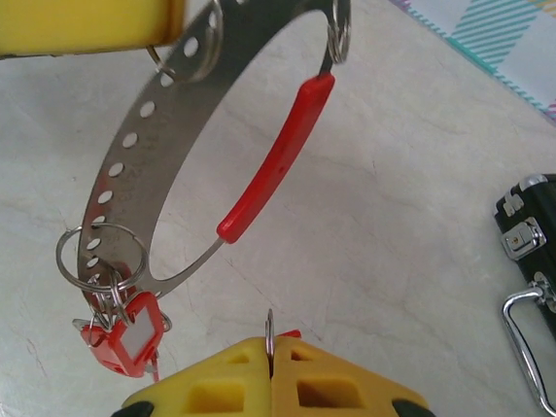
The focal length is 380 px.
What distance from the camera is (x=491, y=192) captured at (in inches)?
16.56

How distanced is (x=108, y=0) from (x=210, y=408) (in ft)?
0.259

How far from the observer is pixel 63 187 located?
0.348 m

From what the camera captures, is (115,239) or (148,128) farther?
(115,239)

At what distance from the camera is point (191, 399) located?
0.067 meters

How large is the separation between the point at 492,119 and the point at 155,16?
1.685 ft

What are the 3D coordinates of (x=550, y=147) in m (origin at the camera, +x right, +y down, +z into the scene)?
(0.332, -0.074, 0.474)

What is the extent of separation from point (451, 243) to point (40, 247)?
1.234 ft

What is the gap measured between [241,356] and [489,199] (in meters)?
0.410

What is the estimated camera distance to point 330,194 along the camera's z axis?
1.274ft

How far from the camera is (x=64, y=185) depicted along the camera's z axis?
35.0 centimetres

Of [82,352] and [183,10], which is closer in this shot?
[183,10]

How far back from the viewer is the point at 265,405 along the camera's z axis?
0.062 meters

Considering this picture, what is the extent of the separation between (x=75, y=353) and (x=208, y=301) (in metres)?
0.105

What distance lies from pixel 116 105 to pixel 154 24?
0.380m

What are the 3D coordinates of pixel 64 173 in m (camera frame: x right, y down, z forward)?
(-0.204, -0.033, 0.356)

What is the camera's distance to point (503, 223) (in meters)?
0.379

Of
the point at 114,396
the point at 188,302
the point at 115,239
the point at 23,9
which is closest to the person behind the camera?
the point at 23,9

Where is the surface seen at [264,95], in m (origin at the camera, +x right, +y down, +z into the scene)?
(-0.016, -0.133, 0.453)

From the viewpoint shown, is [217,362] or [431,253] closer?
[217,362]

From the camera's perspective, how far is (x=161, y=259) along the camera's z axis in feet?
1.067

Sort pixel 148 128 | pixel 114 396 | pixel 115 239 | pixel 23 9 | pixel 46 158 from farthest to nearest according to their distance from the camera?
1. pixel 46 158
2. pixel 114 396
3. pixel 115 239
4. pixel 148 128
5. pixel 23 9

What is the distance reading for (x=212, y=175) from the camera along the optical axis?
14.98 inches
